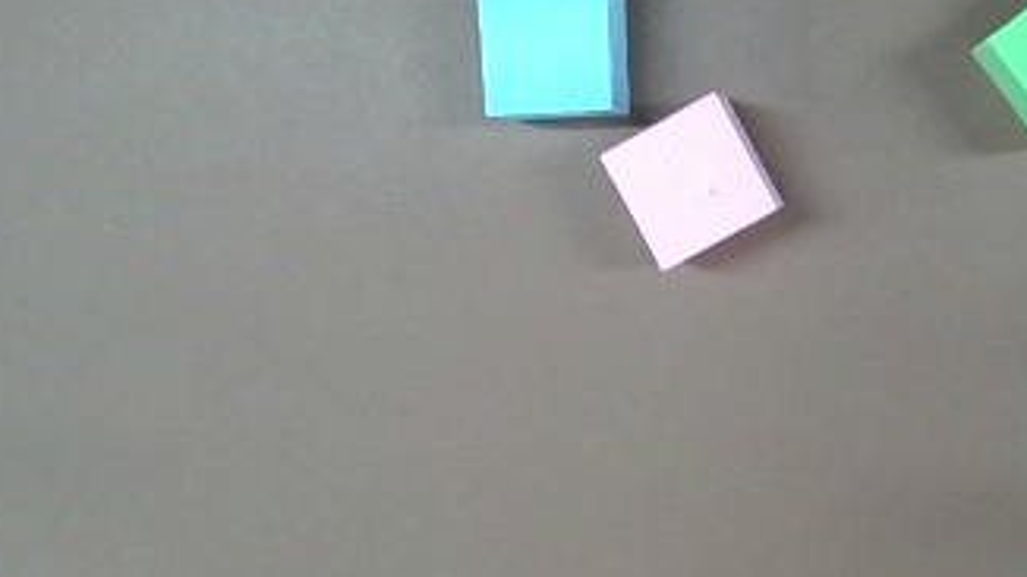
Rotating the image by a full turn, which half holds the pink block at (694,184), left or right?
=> right
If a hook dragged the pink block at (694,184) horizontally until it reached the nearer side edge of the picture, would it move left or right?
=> right
